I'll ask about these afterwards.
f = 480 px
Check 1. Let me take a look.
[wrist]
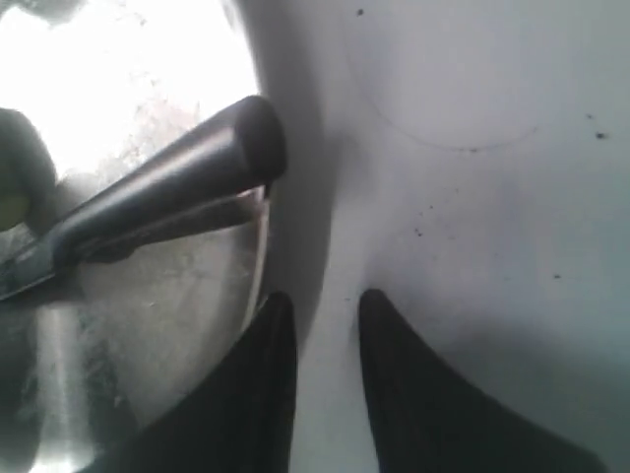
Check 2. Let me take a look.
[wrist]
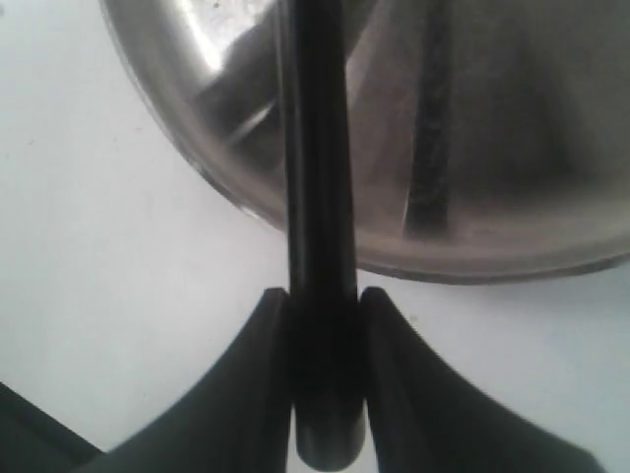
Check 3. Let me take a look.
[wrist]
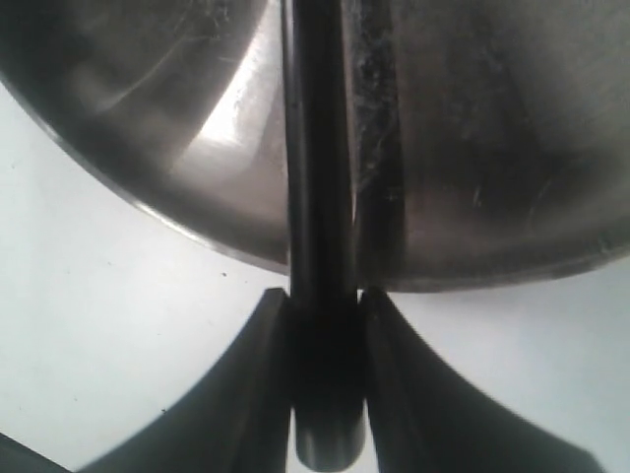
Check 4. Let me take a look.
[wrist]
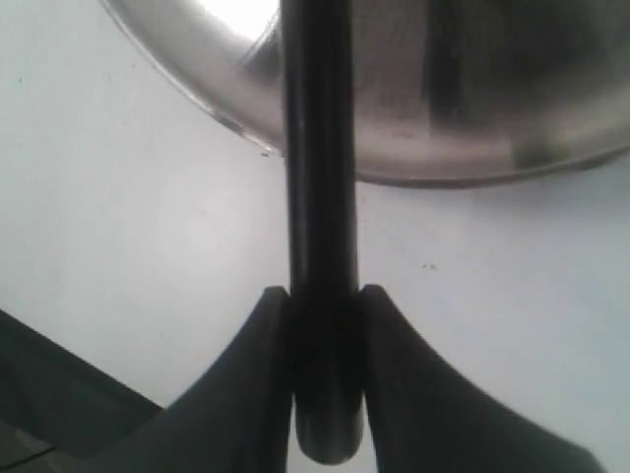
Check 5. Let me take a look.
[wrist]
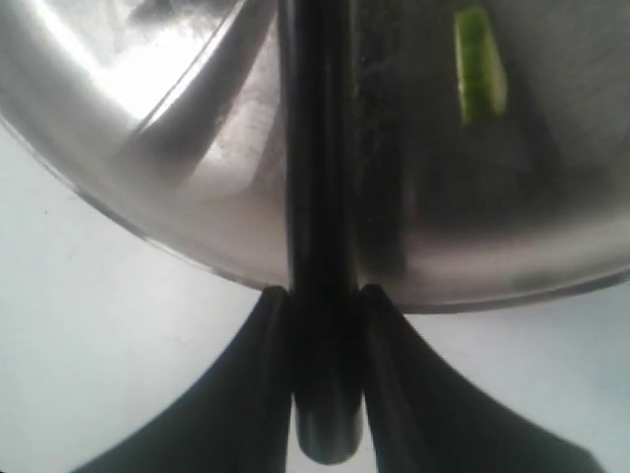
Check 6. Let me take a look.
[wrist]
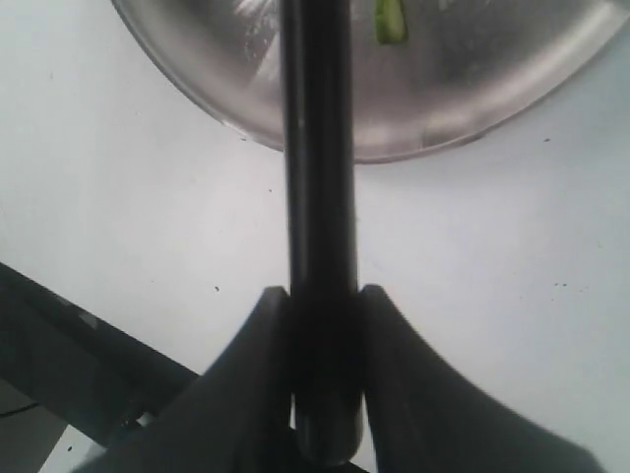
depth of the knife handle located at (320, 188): 10.0 centimeters.
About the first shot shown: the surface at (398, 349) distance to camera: 8.8 centimeters.
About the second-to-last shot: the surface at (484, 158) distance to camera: 12.7 centimeters.
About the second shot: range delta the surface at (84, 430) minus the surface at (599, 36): 13.6 centimeters.
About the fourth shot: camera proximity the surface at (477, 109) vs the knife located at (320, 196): The knife located at (320, 196).
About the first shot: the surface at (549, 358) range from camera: 11.5 centimeters.
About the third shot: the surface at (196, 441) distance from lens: 6.3 centimeters.
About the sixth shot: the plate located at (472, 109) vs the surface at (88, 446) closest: The plate located at (472, 109).
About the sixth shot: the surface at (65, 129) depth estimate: 30.7 centimeters.
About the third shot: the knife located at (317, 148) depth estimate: 9.9 centimeters.
